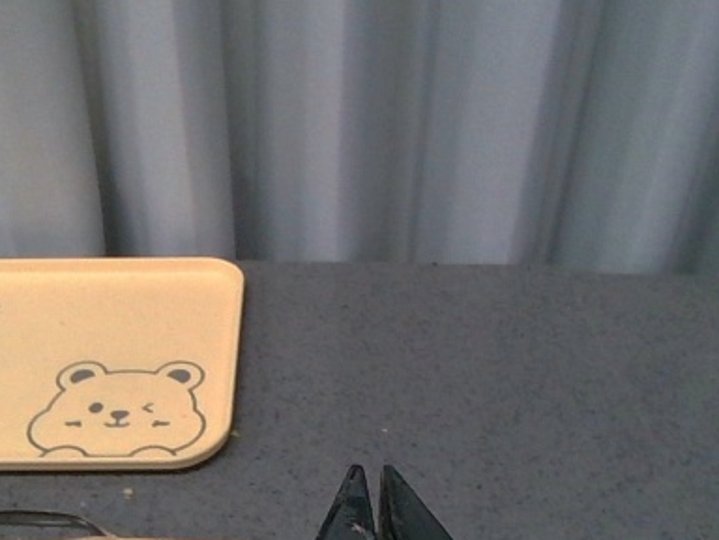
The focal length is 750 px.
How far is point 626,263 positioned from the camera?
25.96 inches

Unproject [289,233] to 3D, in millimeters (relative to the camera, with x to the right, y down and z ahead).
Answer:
(-62, -31, 650)

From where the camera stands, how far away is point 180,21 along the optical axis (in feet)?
1.74

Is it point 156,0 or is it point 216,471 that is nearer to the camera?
point 216,471

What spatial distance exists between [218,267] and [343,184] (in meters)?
0.12

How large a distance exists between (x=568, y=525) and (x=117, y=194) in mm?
436

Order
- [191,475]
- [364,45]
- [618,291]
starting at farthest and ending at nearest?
[618,291] → [364,45] → [191,475]

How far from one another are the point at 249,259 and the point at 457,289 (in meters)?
0.19

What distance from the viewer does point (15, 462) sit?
0.39 m

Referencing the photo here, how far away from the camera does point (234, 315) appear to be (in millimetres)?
541

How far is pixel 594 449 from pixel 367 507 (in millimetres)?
391

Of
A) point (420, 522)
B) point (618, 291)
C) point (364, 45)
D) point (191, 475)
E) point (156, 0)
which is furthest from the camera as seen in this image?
point (618, 291)

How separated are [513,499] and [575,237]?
1.063ft

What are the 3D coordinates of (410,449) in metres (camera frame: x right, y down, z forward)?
(0.030, 0.105, 0.436)

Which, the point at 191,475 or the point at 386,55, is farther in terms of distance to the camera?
the point at 386,55

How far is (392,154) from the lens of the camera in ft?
2.08

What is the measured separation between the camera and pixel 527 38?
0.56 m

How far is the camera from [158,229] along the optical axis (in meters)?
0.62

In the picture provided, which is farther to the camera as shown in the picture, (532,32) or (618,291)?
(618,291)

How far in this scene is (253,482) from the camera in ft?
1.33

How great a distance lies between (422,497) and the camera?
0.40 m

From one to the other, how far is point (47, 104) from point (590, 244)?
0.46 meters

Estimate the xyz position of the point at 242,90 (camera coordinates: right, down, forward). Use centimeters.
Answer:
(-9.4, -14.2, 59.6)
